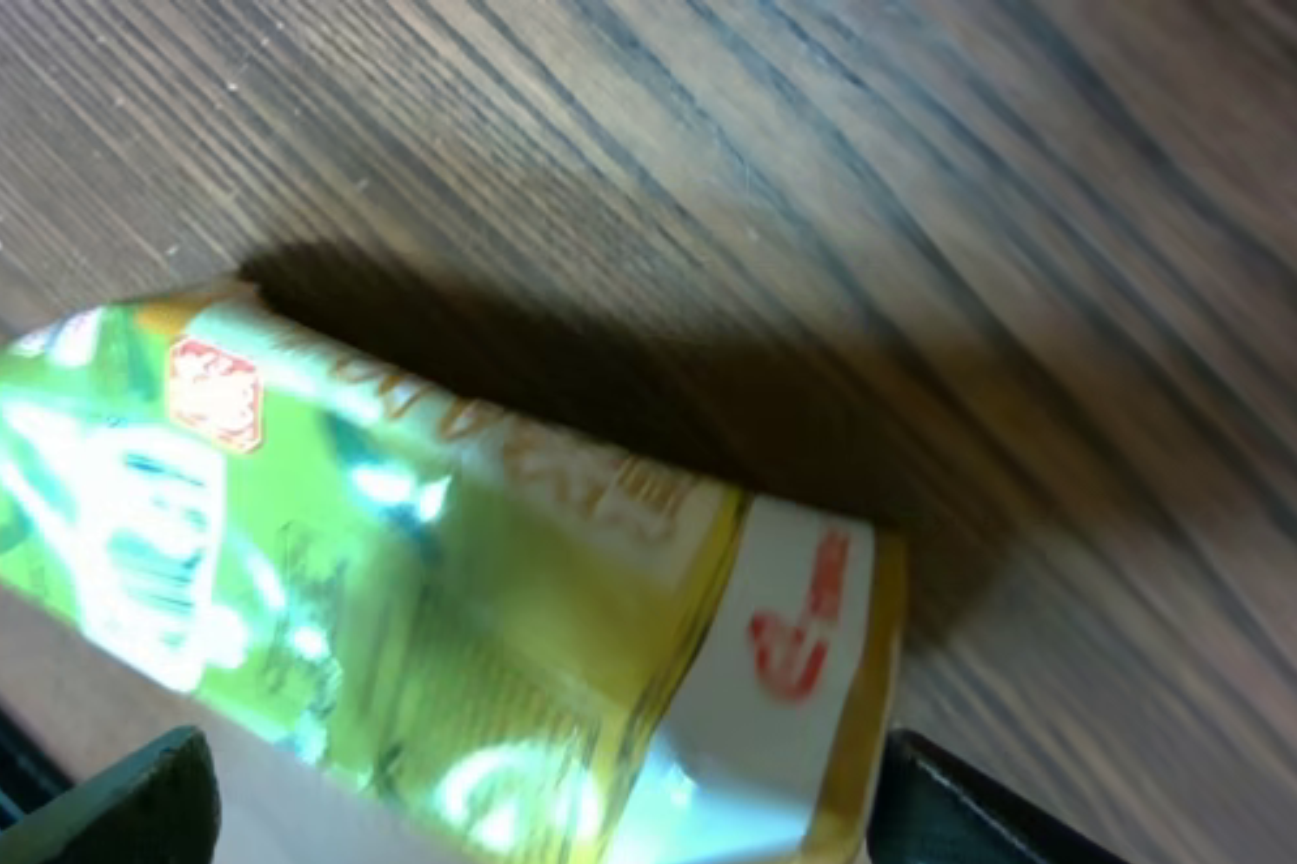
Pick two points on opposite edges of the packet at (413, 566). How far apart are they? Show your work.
Actual size ≈ 5.2 cm
Edge pixels: (334, 775), (476, 402)
Size in pixels = √((476 - 334)² + (775 - 402)²) = 399 px
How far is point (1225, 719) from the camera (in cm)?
10.9
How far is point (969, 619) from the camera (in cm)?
12.0
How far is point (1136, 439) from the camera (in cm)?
10.0
